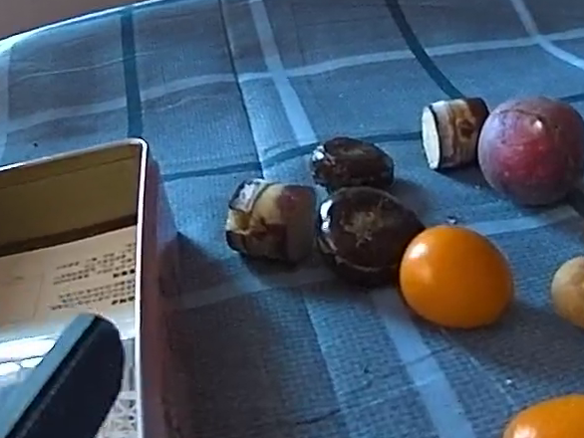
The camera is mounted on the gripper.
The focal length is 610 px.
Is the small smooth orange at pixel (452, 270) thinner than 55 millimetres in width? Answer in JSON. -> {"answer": true}
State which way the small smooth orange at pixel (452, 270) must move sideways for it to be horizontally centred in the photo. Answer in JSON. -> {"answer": "left"}
